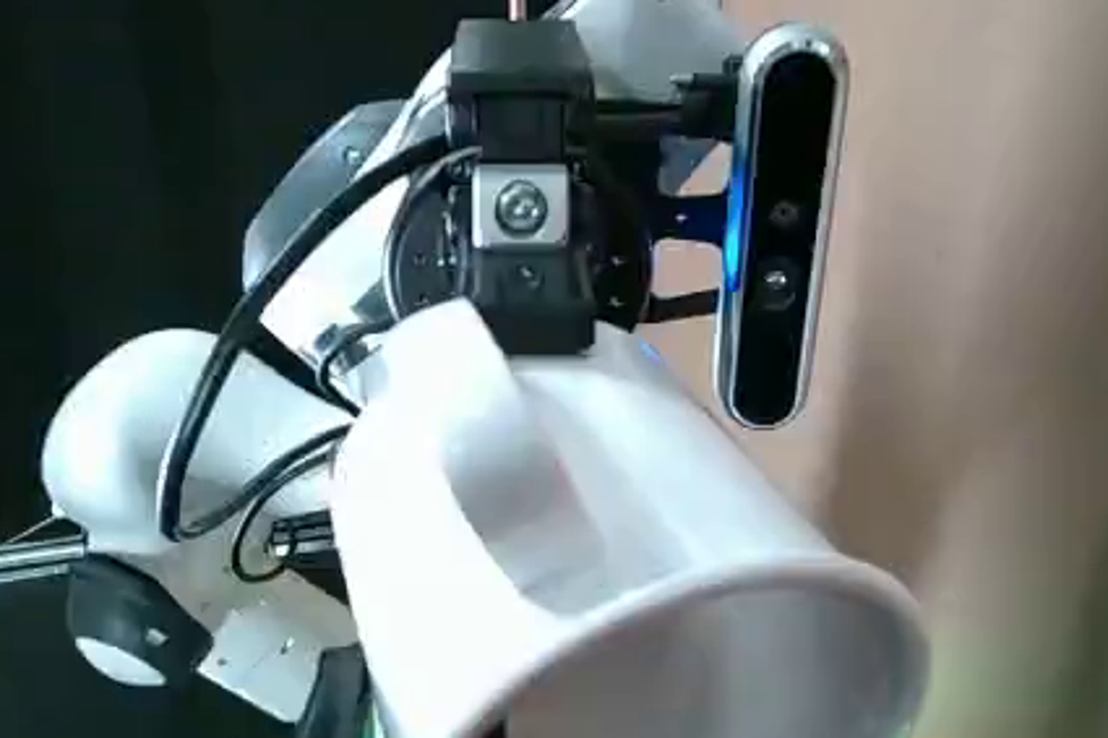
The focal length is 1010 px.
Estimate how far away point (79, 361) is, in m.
1.469
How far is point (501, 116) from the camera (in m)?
0.287
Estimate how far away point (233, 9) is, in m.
1.323
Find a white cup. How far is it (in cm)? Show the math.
Location: (580, 569)
Endpoints: (361, 639), (810, 524)
Apparent size = sqrt((810 - 361)^2 + (639 - 524)^2) = 463 px
Physical size: about 8.4 cm
Distance = focal length * physical size / apparent size = 1010 * 8.4 / 463 = 18.3 cm
